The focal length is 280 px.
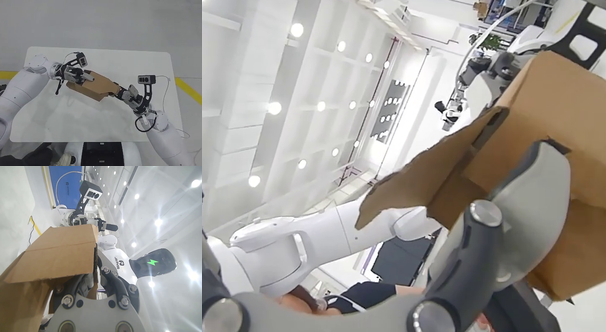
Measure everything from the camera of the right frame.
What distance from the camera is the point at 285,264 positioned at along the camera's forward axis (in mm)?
461

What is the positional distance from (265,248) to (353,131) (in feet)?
21.04

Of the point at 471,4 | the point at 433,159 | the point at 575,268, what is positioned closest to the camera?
the point at 433,159

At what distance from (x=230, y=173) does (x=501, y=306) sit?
480.4 cm

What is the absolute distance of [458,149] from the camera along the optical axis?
0.14 m

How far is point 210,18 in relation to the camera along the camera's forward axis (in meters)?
2.97

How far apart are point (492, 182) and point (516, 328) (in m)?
0.08

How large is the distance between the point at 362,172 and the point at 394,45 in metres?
3.18

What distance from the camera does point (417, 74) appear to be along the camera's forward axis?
6.18 metres

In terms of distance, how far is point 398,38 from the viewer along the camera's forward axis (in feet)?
20.88

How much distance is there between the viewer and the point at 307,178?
5.97m

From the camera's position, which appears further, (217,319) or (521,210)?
(521,210)

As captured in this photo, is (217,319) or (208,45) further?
(208,45)

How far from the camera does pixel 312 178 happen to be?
239.30 inches

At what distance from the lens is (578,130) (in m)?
0.13

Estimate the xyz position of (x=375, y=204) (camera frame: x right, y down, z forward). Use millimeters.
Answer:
(-13, 17, 121)

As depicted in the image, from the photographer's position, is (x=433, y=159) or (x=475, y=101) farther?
(x=475, y=101)

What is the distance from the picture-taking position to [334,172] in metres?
6.60

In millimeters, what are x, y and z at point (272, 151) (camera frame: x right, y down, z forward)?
(-2348, -211, 4615)

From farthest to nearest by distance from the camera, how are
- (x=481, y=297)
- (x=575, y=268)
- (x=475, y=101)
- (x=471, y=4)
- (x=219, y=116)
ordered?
(x=471, y=4) → (x=219, y=116) → (x=475, y=101) → (x=575, y=268) → (x=481, y=297)

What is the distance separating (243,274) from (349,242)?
0.621 feet

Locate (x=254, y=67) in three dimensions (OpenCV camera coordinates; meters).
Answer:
(-2.156, -1.410, 3.583)
